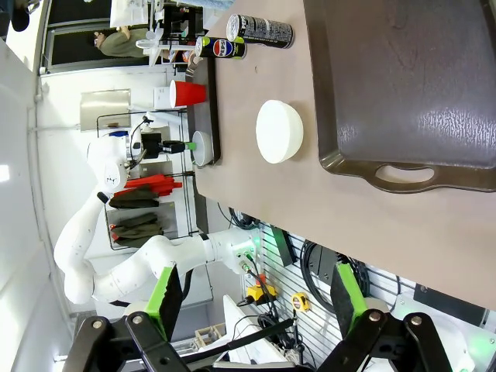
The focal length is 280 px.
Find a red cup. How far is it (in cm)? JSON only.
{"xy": [184, 93], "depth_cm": 86.6}
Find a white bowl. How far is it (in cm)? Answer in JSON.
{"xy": [280, 124], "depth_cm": 46.2}
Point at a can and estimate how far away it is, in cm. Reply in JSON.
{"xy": [274, 34], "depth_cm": 44.0}
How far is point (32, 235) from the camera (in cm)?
300.6
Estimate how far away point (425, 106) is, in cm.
26.4
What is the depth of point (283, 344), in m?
0.925
